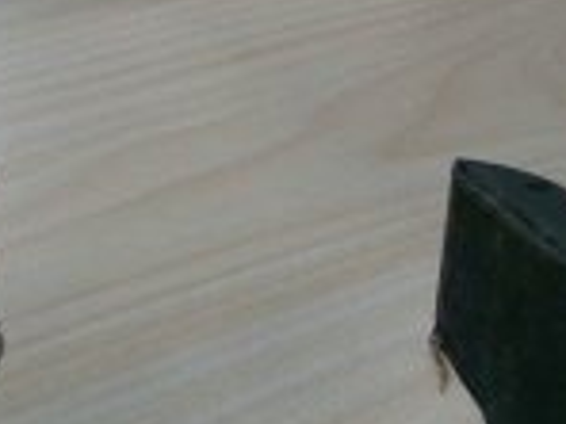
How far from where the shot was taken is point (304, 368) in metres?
0.151

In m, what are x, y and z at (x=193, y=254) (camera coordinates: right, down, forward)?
(-0.018, 0.008, 0.166)

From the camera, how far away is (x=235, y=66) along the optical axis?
219 mm

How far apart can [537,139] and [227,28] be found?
86 mm

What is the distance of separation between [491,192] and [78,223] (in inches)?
3.78

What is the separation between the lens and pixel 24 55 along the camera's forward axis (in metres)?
0.208

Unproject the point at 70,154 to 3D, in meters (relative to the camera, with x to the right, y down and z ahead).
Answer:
(-0.048, -0.013, 0.182)

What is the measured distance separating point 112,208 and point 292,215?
0.038m

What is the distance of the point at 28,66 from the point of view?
0.205 metres

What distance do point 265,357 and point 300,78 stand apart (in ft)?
0.304

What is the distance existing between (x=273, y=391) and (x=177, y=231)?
0.041 m

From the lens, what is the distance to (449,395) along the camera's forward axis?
152mm

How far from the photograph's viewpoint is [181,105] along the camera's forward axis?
20.3 centimetres

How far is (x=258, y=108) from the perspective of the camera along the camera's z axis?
20.7 cm

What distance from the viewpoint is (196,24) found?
233 mm

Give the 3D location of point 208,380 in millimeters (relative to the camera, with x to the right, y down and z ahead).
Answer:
(-13, 29, 145)

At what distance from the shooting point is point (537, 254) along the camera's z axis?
87 millimetres

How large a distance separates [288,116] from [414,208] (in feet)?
0.131
